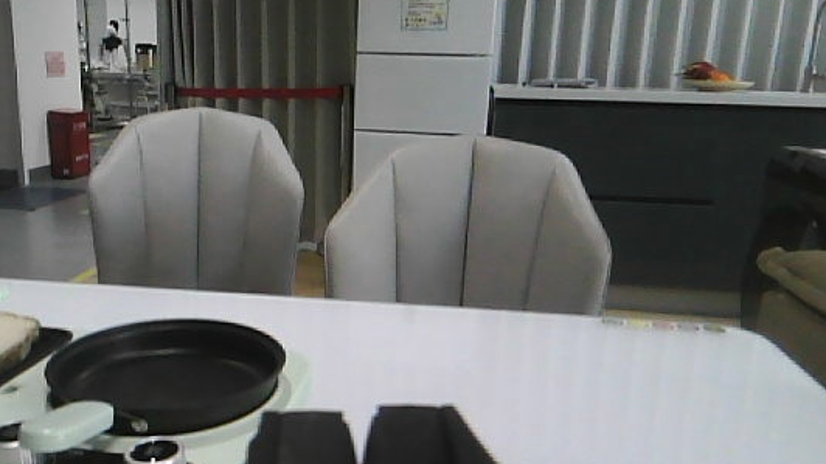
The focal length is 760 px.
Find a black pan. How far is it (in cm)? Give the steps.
Position in the image: (176, 376)
Opposite edges: (49, 382), (278, 372)
Size in pixels = √((278 - 49)² + (382 - 372)²) = 229 px
True size ≈ 15.4 cm
Distance = focal length · true size / size in pixels = 760 · 15.4 / 229 = 51.1 cm
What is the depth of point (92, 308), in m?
0.895
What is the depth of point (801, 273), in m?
1.498
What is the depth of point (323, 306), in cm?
91.7
